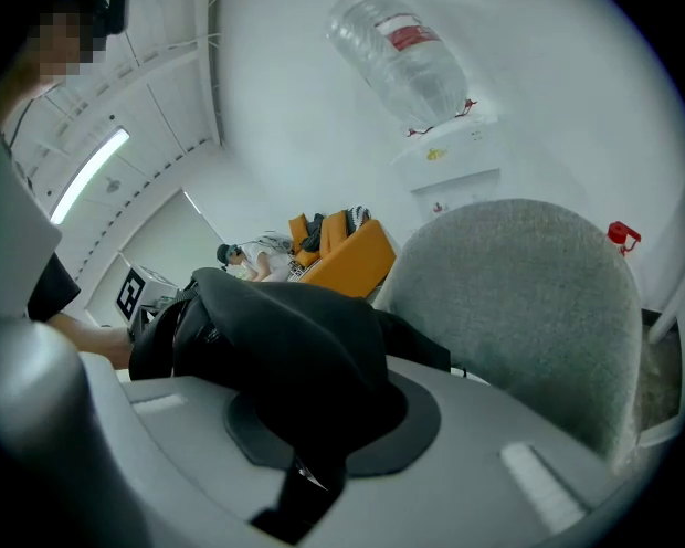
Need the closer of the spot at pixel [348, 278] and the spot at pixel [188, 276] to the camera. spot at pixel [348, 278]
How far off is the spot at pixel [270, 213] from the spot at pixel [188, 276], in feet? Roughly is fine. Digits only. 6
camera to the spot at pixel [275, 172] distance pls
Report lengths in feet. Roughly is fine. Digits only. 5
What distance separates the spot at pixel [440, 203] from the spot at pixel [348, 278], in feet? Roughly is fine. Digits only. 2
